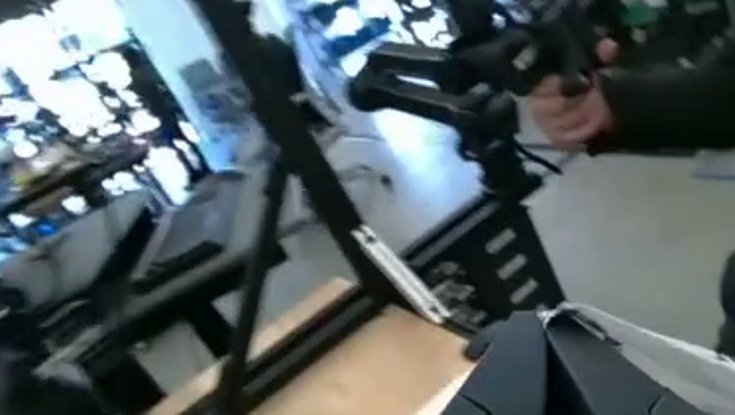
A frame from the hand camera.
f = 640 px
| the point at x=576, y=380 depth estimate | 3.0 inches |
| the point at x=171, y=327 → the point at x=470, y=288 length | 21.5 inches |
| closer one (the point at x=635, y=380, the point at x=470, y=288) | the point at x=635, y=380 |
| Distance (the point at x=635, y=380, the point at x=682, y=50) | 150.8 inches |
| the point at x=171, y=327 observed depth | 44.3 inches |
